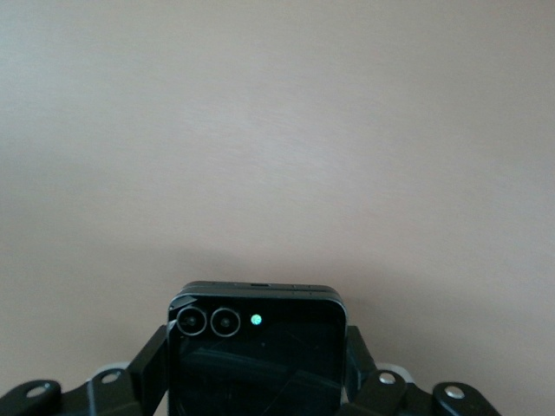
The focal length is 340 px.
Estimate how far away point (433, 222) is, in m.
0.215
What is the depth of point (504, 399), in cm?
21.1
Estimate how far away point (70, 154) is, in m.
0.236
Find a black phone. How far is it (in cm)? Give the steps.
Position in the image: (257, 348)
Edge pixels: (168, 348), (344, 348)
Apparent size = 344 - 168 = 176 px
True size ≈ 7.0 cm
Distance from the camera = focal length * true size / apparent size = 340 * 7.0 / 176 = 13.5 cm
